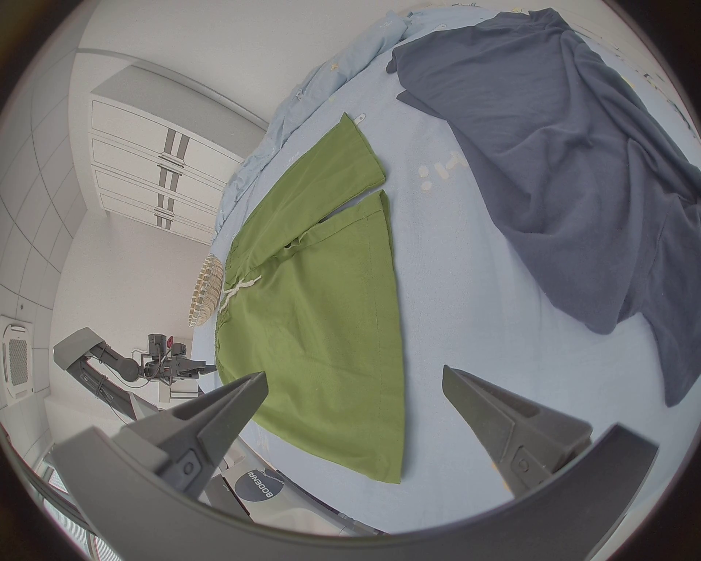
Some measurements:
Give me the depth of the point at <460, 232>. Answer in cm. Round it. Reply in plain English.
The z-distance from the camera to the point at <460, 232> is 13 cm.
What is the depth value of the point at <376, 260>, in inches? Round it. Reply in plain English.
The camera is separated from the point at <376, 260> by 7 in.
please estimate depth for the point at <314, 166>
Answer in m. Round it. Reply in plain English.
The estimated depth of the point at <314, 166> from the camera is 0.31 m.
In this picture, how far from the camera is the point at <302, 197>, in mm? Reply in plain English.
The point at <302, 197> has a depth from the camera of 248 mm.
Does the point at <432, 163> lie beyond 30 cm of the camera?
no
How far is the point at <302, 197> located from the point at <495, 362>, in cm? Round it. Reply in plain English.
The distance of the point at <302, 197> from the point at <495, 362> is about 28 cm.
